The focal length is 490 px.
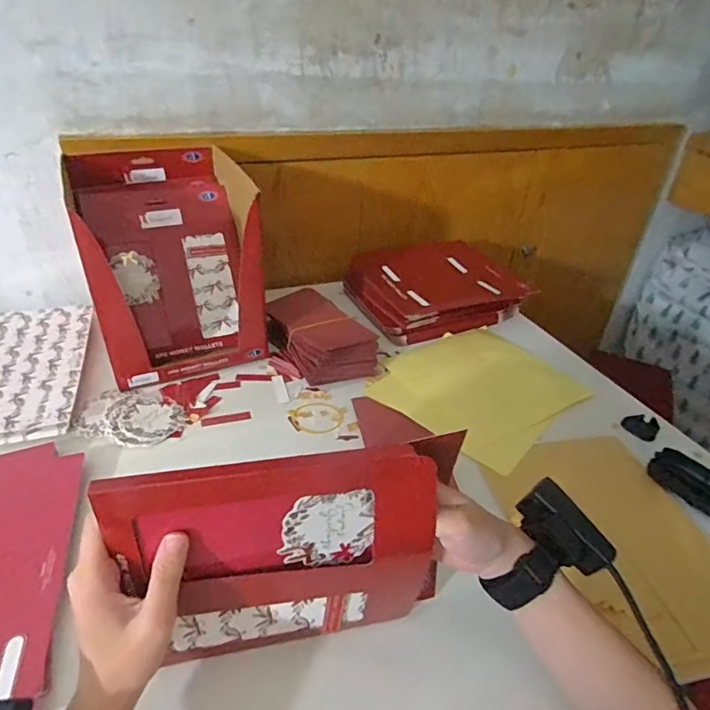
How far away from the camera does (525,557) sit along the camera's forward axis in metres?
0.347

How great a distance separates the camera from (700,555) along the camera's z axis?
1.554ft

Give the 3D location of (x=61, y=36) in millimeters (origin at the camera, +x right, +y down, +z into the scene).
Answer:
(-370, -401, 612)

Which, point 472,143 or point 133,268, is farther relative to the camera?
point 472,143

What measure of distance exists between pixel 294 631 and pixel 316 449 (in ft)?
0.736

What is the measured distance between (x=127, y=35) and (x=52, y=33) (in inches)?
3.40

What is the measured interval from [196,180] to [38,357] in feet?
1.084

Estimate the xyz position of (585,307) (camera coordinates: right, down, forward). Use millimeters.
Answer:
(669, -139, 1411)

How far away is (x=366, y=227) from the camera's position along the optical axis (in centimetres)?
94.5

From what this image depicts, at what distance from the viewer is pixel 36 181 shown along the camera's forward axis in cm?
68.0

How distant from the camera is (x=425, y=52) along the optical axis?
0.806 m

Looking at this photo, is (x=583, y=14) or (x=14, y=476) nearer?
(x=14, y=476)

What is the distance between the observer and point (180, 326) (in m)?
0.682

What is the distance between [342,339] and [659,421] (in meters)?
0.429

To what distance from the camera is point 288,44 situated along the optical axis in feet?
2.393

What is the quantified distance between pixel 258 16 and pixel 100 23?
21.2cm

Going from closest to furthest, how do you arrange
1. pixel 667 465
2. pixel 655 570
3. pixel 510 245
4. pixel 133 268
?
pixel 655 570 < pixel 667 465 < pixel 133 268 < pixel 510 245

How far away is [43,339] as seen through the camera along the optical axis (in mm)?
679

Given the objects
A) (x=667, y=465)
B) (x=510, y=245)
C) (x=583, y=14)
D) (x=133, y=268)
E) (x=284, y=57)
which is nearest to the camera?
(x=667, y=465)

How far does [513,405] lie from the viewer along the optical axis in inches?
25.21

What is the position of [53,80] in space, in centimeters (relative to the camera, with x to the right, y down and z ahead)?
(-39.3, -35.8, 63.3)

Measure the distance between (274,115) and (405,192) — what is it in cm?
28.8

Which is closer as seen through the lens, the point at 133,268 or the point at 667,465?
the point at 667,465
